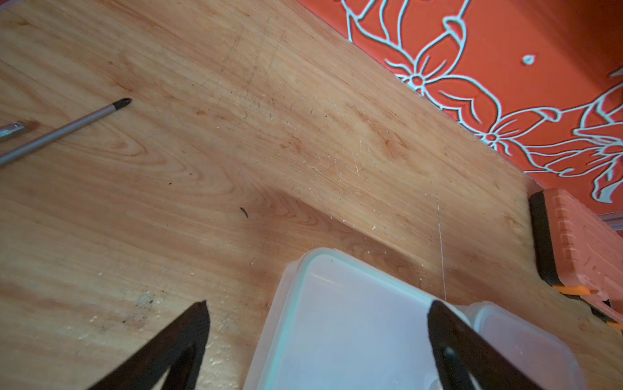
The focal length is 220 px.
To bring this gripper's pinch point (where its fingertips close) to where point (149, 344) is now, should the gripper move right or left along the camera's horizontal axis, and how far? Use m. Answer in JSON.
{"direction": "left", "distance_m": 0.053}

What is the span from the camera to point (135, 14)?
9.84 inches

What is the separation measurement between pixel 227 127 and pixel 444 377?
26.2 centimetres

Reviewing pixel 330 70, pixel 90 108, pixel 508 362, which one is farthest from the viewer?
pixel 330 70

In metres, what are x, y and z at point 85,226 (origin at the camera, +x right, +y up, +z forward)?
(-0.185, -0.028, 0.176)

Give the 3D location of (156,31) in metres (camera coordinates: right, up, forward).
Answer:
(-0.185, 0.172, 0.254)

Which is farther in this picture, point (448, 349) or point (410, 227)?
point (410, 227)

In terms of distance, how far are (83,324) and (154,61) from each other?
0.24 metres

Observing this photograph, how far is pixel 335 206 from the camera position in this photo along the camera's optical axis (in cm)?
27.9

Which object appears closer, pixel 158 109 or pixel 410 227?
pixel 158 109

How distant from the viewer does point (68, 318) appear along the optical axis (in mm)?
157

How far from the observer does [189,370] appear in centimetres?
8.3

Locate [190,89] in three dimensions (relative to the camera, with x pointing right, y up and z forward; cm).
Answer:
(-14.2, 10.6, 24.8)

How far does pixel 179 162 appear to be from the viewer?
0.721ft

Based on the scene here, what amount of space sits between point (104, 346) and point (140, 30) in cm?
29.3

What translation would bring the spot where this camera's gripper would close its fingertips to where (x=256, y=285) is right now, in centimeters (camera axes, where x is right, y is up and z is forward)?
(-5.7, -3.8, 11.8)

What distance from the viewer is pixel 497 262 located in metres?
0.38

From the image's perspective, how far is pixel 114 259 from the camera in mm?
177

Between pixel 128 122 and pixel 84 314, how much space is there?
6.14 inches

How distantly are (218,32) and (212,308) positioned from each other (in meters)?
0.31

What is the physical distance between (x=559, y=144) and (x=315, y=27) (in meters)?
0.58

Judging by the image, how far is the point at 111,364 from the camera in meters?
0.16

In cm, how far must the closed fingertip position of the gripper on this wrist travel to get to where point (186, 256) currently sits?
15.5

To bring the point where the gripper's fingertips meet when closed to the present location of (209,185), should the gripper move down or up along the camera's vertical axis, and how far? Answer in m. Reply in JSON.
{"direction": "up", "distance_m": 0.054}

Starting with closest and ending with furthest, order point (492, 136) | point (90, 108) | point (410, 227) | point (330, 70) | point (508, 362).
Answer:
point (508, 362) → point (90, 108) → point (410, 227) → point (330, 70) → point (492, 136)

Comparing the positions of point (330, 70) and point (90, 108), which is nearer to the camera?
point (90, 108)

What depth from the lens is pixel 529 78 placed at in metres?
0.39
